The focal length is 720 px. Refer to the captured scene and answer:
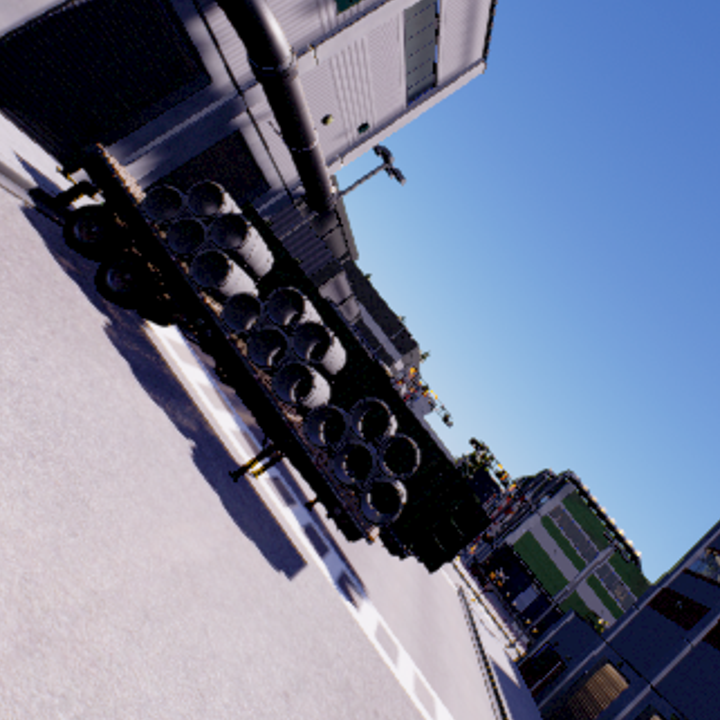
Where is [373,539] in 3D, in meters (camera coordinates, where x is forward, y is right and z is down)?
(14.34, 0.39, 3.24)

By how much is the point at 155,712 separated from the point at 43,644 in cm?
132

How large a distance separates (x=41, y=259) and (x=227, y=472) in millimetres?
5155

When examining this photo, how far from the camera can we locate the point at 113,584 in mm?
7808

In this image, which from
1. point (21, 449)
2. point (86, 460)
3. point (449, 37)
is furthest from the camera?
point (449, 37)

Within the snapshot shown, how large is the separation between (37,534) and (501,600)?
7628 cm

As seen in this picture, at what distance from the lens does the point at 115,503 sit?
9.12 metres

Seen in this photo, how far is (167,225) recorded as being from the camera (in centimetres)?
1544

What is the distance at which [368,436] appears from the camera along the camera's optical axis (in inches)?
789

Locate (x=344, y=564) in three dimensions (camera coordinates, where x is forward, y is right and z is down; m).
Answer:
(19.50, -0.19, 4.97)

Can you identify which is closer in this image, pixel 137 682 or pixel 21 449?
pixel 137 682

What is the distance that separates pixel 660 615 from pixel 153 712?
36875 millimetres

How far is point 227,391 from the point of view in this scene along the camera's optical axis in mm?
21111

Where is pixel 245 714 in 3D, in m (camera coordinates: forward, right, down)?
(8.54, -1.09, 3.62)

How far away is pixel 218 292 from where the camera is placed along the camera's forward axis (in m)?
15.3

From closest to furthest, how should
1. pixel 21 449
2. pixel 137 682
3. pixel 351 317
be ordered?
pixel 137 682, pixel 21 449, pixel 351 317

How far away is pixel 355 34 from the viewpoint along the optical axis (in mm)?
21068

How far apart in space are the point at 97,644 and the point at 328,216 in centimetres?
5870

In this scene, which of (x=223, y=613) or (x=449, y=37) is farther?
(x=449, y=37)

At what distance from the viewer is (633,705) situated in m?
32.5

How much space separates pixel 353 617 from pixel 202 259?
8.14m

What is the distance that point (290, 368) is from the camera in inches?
598
